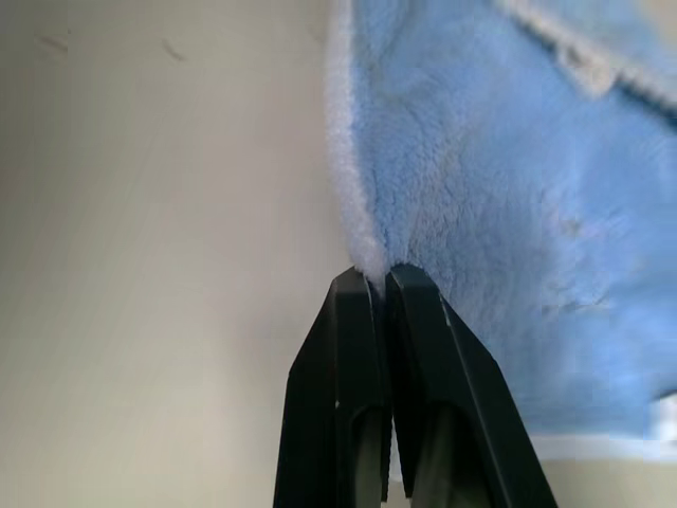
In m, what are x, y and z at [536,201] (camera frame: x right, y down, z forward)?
(0.062, -0.016, 0.129)

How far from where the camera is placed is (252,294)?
0.127 meters

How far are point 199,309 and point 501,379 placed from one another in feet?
0.299

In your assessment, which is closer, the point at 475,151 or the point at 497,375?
the point at 497,375

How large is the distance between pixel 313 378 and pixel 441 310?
2.4cm

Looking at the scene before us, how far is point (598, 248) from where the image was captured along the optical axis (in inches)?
5.36

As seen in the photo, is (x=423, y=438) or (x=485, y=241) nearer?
(x=423, y=438)

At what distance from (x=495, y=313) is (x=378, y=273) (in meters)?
0.047

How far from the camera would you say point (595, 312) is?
0.128 metres

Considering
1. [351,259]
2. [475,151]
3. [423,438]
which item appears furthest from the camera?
[475,151]

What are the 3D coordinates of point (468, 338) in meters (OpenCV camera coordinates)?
(0.022, 0.014, 0.069)

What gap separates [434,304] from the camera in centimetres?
7.2

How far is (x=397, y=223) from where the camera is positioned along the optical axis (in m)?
0.100

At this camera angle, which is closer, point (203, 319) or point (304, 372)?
point (304, 372)

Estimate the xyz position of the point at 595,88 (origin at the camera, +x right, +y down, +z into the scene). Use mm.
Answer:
(98, -62, 158)

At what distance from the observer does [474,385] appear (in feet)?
0.203

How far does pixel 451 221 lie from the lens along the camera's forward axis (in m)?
0.110

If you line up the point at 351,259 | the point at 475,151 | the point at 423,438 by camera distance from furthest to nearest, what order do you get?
the point at 475,151 → the point at 351,259 → the point at 423,438

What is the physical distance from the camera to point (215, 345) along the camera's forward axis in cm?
12.3

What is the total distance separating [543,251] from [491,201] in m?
0.023

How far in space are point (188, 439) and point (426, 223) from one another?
8.7cm

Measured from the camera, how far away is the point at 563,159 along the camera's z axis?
5.55 inches
